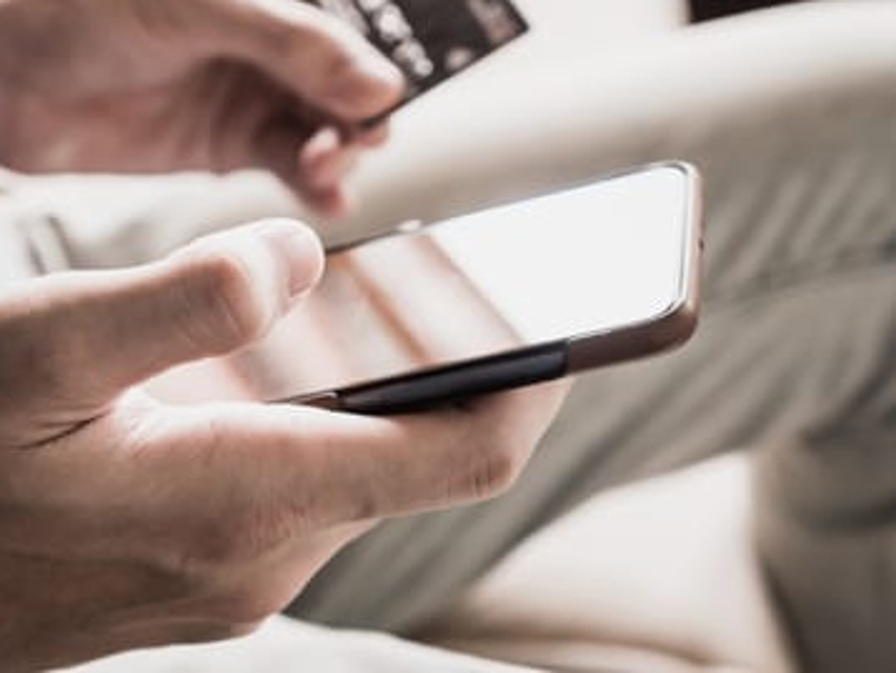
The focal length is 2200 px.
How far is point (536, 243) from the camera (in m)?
0.489
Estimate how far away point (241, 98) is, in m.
0.631
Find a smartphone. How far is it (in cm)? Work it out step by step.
Pixel: (484, 303)
Edge pixels: (158, 394), (699, 238)
Size in pixels = sqrt((699 - 158)**2 + (394 - 238)**2) = 563 px
True size ~ 12.2 cm
Depth = focal length * true size / size in pixels = 2200 * 12.2 / 563 = 47.7 cm
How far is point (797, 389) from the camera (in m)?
0.564
